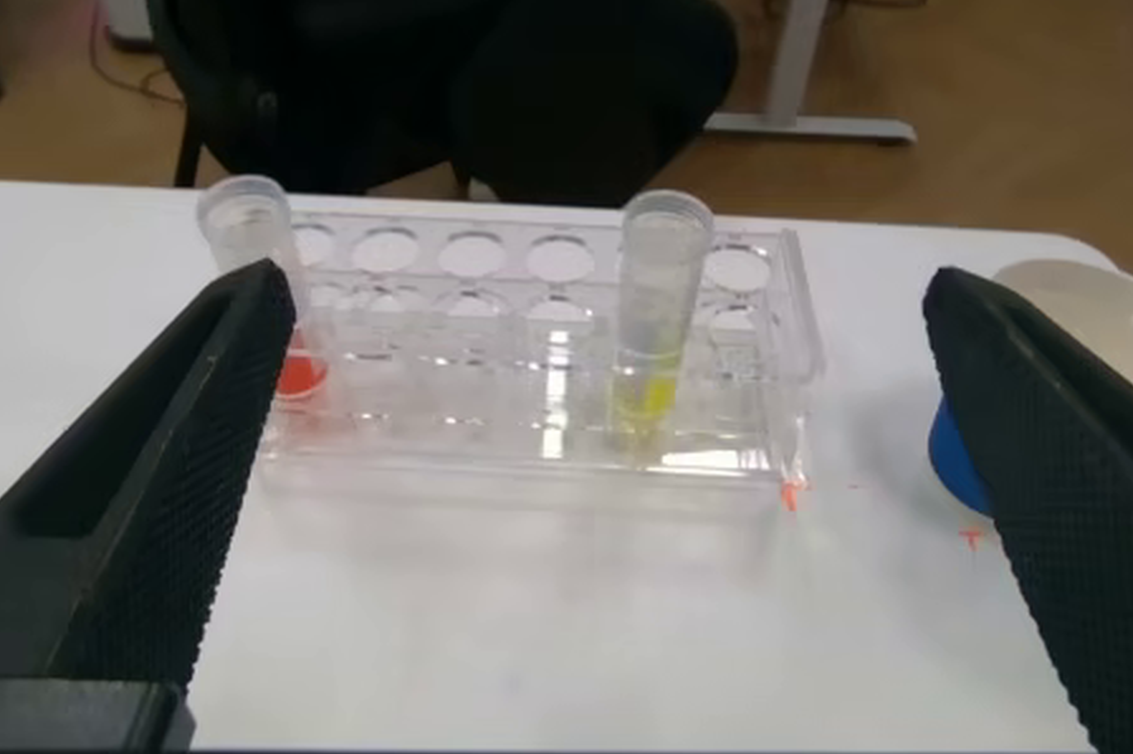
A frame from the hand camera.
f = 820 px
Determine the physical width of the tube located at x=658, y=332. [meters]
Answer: 0.026 m, roughly.
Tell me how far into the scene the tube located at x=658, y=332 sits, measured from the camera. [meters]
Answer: It's about 0.304 m away.
